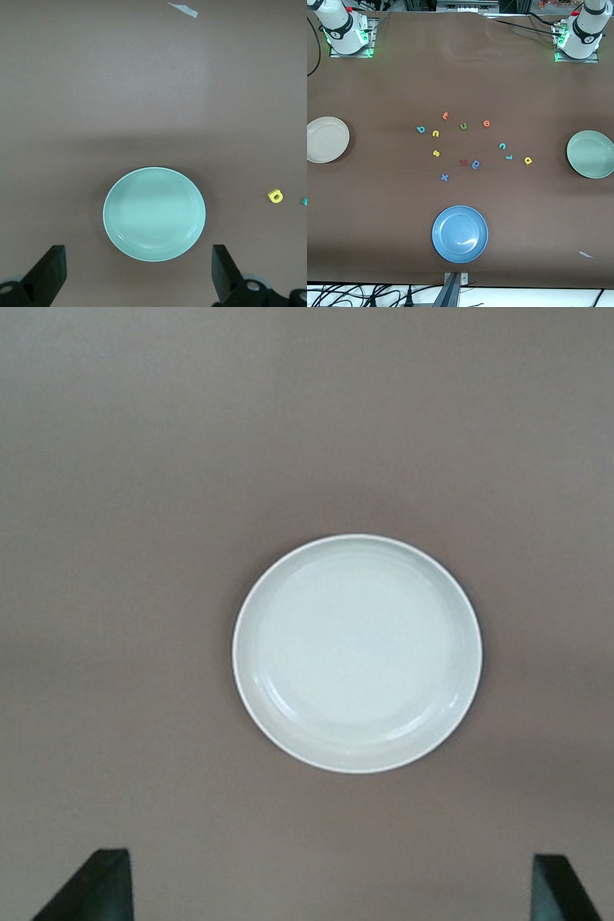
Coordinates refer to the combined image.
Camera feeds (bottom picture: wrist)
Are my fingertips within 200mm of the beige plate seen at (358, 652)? No
